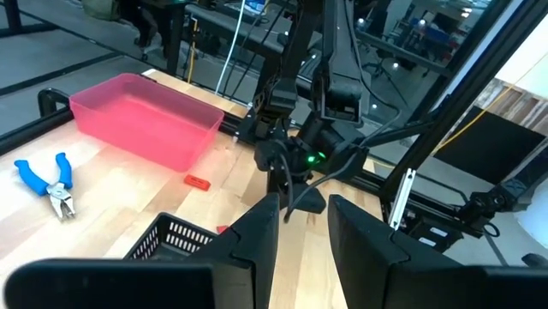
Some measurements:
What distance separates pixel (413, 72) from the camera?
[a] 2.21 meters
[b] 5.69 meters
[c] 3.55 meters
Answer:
[c] 3.55 meters
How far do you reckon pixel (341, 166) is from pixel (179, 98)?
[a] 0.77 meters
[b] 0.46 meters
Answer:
[b] 0.46 meters
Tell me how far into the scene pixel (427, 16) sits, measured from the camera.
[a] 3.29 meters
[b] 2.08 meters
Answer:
[a] 3.29 meters
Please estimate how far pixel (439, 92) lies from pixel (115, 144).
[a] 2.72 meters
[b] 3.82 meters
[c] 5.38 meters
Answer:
[b] 3.82 meters
